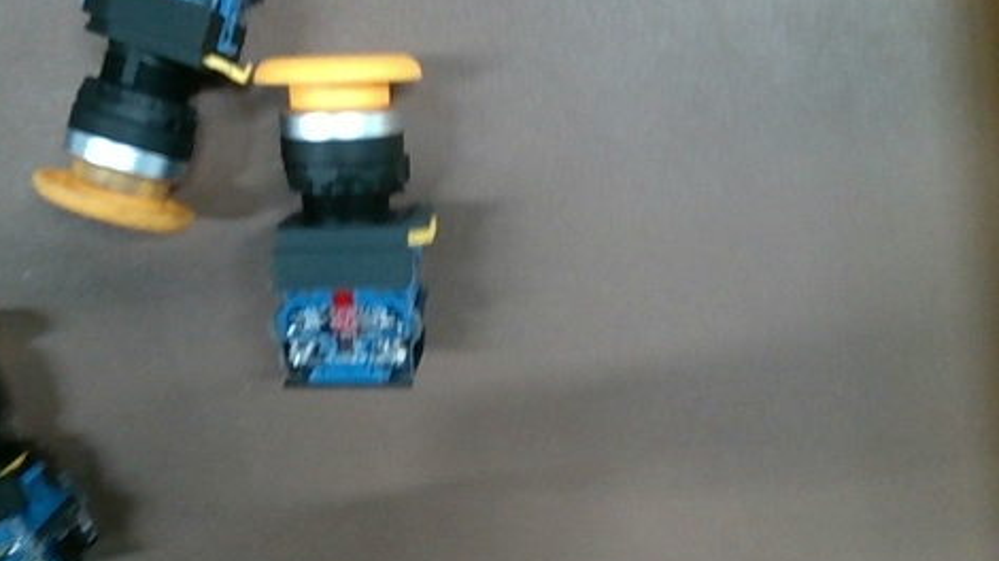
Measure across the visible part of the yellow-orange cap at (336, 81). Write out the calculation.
Actual size ~ 1.1 cm
Edges: (336, 56), (338, 110)
Size in pixels = sqrt((338 - 336)**2 + (110 - 56)**2) = 54 px
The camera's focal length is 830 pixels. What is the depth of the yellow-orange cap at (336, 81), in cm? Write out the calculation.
Distance from the camera = focal length * actual size / size in pixels = 830 * 1.1 / 54 = 16.9 cm
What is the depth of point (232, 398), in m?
0.234
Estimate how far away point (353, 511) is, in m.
0.239
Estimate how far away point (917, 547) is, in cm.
22.8
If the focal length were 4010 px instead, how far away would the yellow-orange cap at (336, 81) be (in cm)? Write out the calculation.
Distance from the camera = focal length * actual size / size in pixels = 4010 * 1.1 / 54 = 81.7 cm
